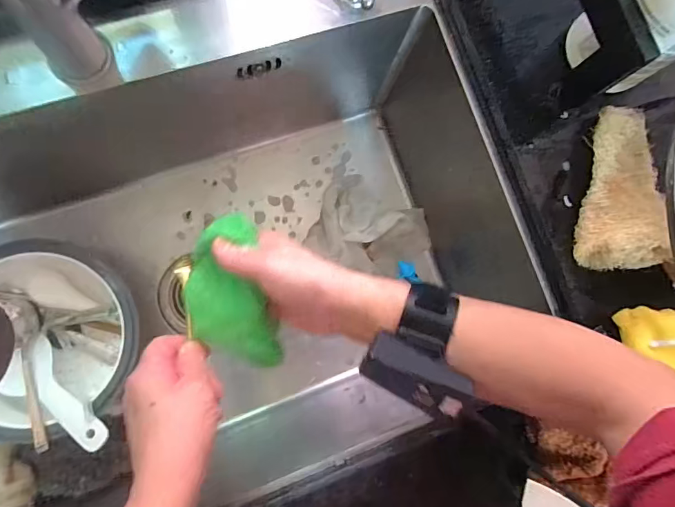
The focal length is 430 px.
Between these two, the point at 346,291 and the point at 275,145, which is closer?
the point at 346,291

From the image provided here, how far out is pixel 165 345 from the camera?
33.4 centimetres

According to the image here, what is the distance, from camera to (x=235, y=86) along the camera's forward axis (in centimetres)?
66.4

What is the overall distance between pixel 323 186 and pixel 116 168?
335 mm

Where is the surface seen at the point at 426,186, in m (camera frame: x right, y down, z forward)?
(0.117, -0.088, 0.566)

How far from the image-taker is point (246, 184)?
58.0 centimetres

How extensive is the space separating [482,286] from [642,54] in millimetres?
272

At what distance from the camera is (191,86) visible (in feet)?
2.168

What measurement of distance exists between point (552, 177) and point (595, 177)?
0.116ft

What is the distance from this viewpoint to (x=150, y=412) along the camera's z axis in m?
0.285

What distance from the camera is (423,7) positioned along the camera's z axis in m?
0.415

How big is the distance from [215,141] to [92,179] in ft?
0.635

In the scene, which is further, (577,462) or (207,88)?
(207,88)

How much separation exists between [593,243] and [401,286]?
182mm

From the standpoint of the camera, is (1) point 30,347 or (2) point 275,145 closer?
(1) point 30,347

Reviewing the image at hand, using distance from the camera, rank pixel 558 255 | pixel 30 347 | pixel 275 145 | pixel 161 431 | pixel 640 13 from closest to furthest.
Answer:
pixel 161 431 → pixel 640 13 → pixel 558 255 → pixel 30 347 → pixel 275 145

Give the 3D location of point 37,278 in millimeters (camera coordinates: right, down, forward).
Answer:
(-338, 28, 489)

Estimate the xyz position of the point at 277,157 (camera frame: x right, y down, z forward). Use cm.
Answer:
(-8.1, -12.9, 58.7)

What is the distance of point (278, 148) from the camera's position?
0.587 m

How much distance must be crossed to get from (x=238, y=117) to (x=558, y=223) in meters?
0.494

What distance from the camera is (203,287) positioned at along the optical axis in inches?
13.57

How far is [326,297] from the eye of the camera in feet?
1.017

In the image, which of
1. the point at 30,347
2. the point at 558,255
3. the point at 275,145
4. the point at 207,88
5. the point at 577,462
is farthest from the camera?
the point at 207,88
